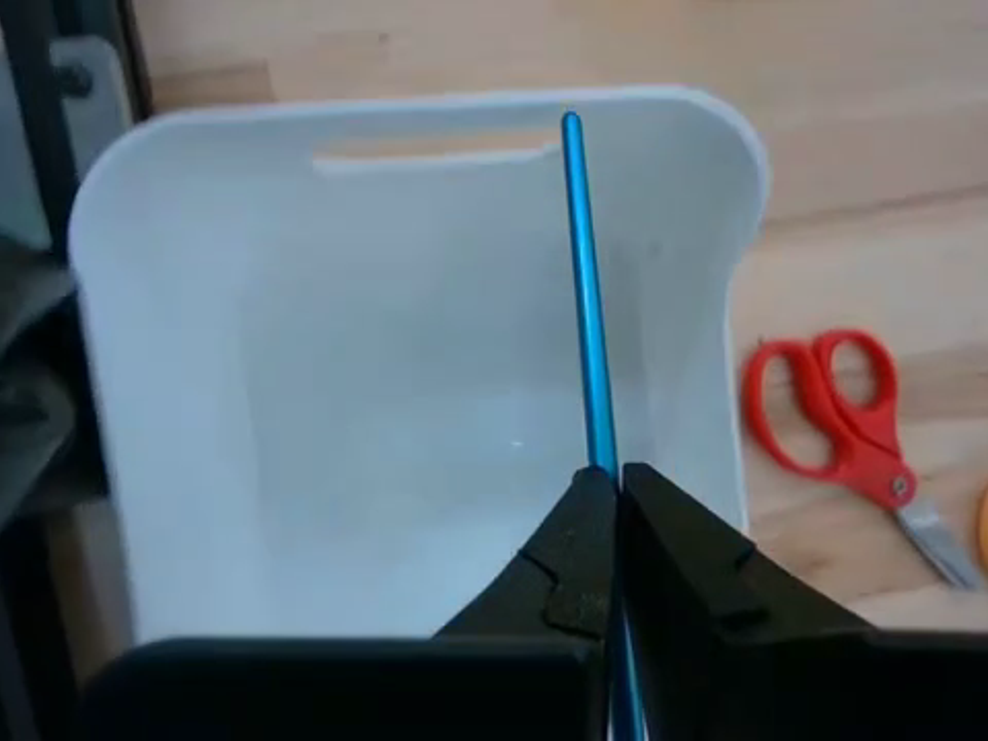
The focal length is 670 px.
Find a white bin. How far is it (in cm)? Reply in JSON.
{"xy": [330, 299], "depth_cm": 20.7}
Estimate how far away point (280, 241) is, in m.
0.203
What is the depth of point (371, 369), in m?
0.210
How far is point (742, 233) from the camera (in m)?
0.162
